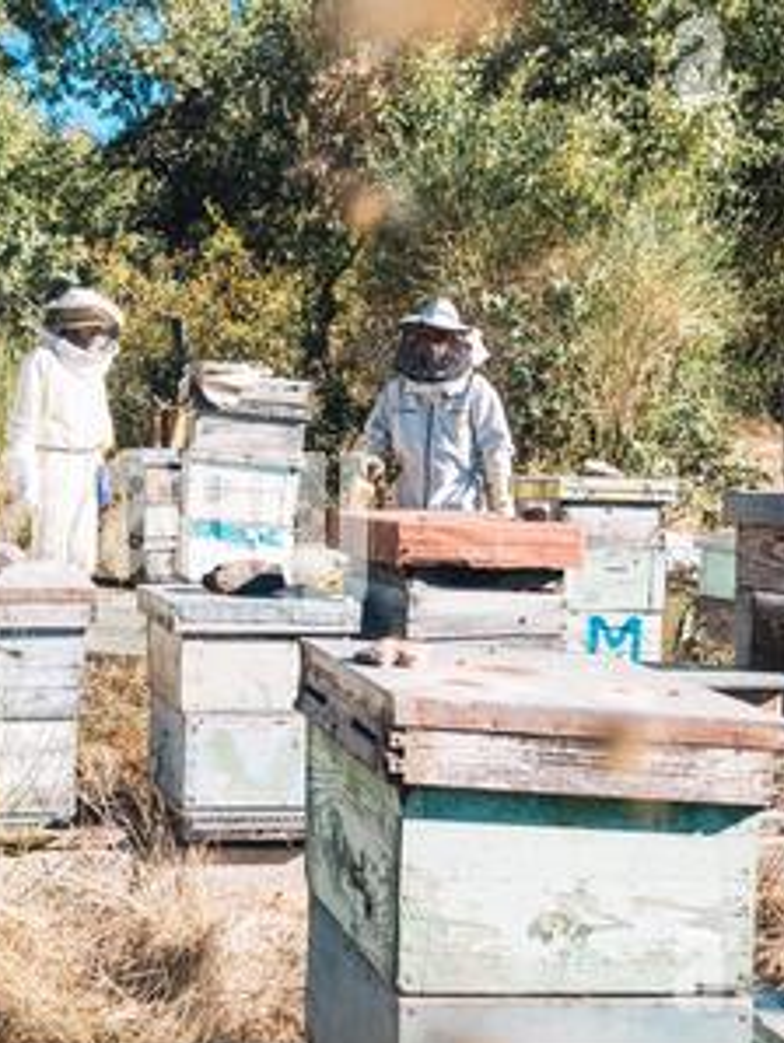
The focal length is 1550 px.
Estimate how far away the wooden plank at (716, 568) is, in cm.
633.2
